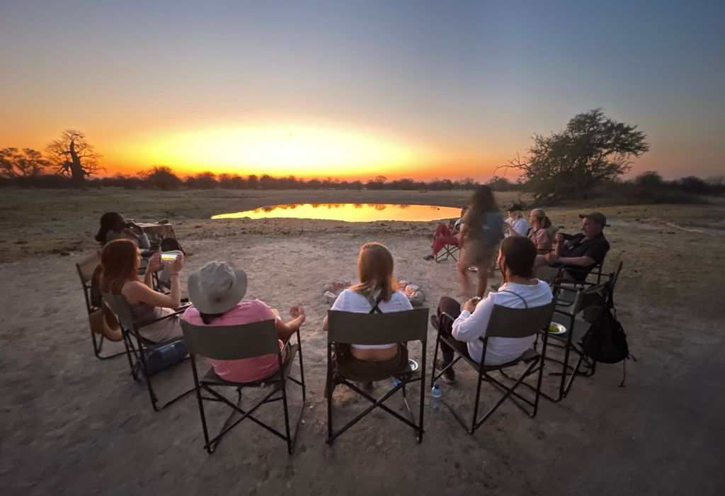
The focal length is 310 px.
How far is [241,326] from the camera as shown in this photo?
1.95 metres

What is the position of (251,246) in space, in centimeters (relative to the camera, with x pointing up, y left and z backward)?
(5, 344, -953)

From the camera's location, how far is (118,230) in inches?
200

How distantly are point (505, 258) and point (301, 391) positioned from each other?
7.63 ft

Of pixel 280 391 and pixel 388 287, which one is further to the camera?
pixel 280 391

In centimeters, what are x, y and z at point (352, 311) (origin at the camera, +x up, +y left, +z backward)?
(-48, 7, -231)

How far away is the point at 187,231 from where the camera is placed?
12594 millimetres

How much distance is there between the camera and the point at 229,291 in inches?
86.2

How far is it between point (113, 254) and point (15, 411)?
5.75 ft

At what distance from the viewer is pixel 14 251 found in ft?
28.0

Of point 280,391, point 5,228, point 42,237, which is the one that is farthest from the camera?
point 5,228

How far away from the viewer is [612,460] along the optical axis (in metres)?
2.30

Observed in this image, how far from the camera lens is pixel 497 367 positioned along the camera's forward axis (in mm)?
2508

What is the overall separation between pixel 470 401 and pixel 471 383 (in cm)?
27

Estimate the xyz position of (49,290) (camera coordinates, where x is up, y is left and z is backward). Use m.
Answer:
(-0.80, 5.89, -5.77)

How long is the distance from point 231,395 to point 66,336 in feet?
9.42

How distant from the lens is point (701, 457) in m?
2.32

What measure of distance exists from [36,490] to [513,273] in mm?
3776

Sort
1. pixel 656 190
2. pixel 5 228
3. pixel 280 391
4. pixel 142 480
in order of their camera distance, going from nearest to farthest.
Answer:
pixel 142 480 < pixel 280 391 < pixel 5 228 < pixel 656 190

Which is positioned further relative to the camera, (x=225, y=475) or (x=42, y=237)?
(x=42, y=237)

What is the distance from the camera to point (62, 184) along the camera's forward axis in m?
35.2

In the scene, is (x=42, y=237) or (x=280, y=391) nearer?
(x=280, y=391)

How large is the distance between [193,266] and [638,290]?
9.40 meters
